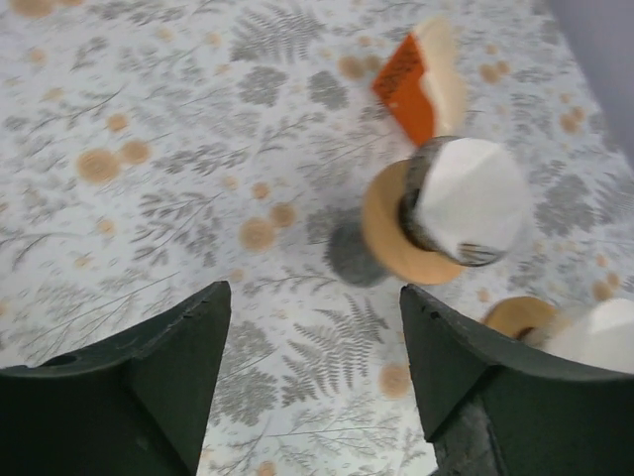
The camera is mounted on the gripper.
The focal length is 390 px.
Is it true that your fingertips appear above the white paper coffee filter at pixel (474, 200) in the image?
No.

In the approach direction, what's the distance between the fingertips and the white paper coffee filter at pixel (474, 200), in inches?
About 4.9 in, forward only.

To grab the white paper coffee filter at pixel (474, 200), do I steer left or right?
Right, no doubt.

